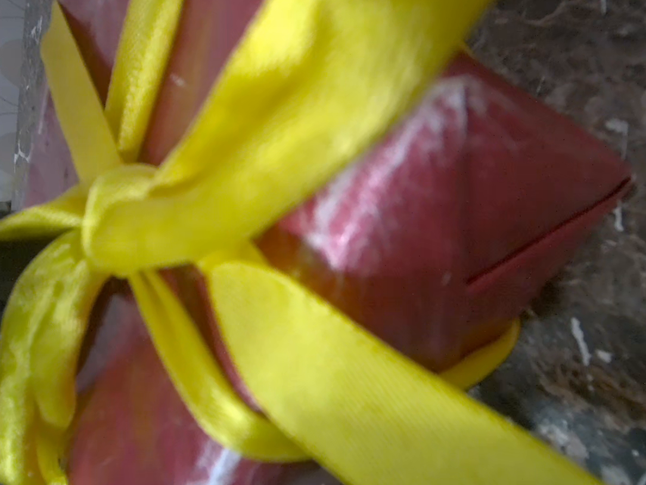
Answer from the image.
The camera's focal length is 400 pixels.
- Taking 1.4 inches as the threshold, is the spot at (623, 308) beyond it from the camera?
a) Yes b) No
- a
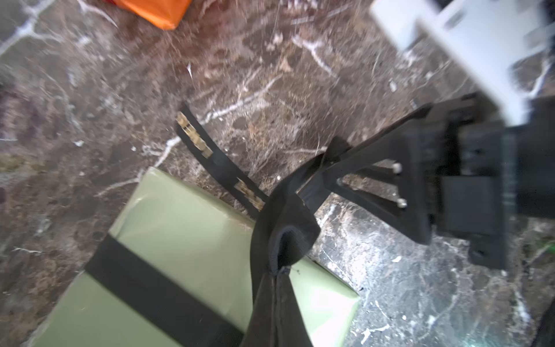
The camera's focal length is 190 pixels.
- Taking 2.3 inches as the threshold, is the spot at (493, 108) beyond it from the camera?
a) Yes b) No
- a
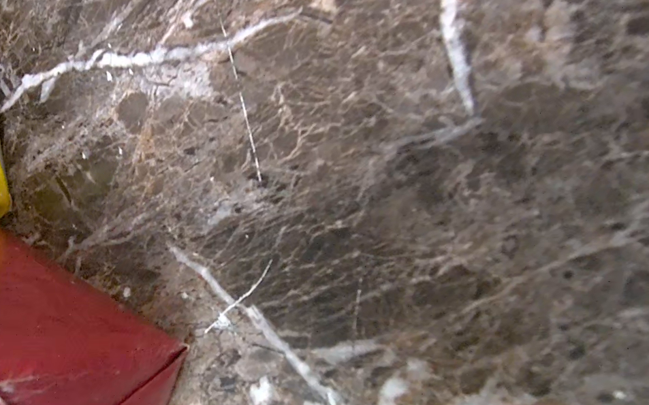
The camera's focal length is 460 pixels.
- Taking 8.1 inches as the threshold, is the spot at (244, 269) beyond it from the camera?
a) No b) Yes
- a
